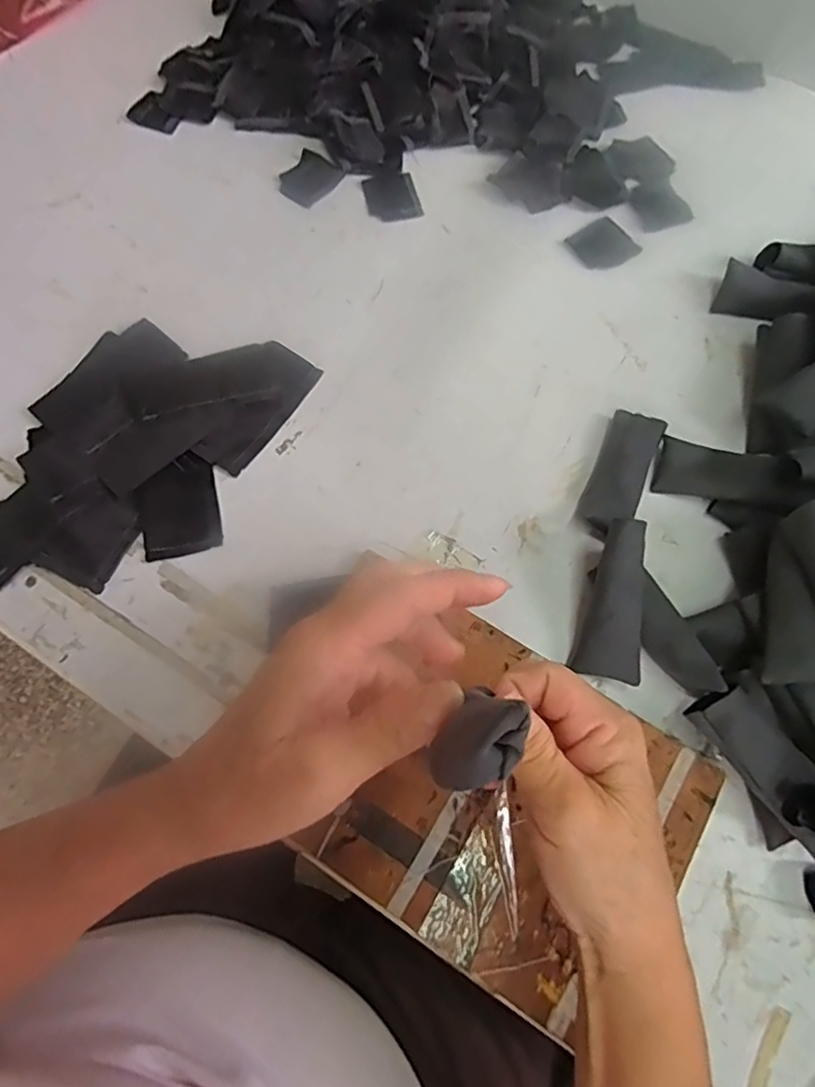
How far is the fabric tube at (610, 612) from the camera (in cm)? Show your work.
Endpoints: (612, 521), (606, 678)
True span ≈ 10.3 cm
Span in pixels = √((612 - 606)² + (678 - 521)²) = 157 px
Focal length ≈ 580 px
Depth = focal length · true span / span in pixels = 580 · 10.3 / 157 = 38.1 cm
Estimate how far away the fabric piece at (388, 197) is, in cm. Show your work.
Endpoints: (366, 204), (416, 190)
True span ≈ 4.9 cm
Span in pixels = √((416 - 366)² + (204 - 190)²) = 52 px
Depth = focal length · true span / span in pixels = 580 · 4.9 / 52 = 54.7 cm
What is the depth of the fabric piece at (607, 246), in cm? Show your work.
Endpoints: (578, 261), (624, 231)
True span ≈ 5.0 cm
Span in pixels = √((624 - 578)² + (261 - 231)²) = 55 px
Depth = focal length · true span / span in pixels = 580 · 5.0 / 55 = 52.7 cm
